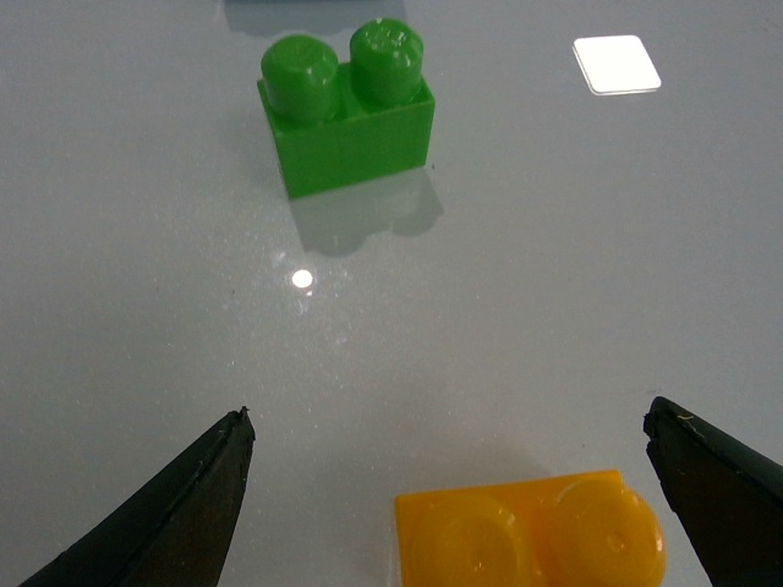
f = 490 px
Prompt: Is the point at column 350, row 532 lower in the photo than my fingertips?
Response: Yes

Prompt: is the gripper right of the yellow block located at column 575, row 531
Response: No

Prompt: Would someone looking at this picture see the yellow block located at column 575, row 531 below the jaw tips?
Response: Yes

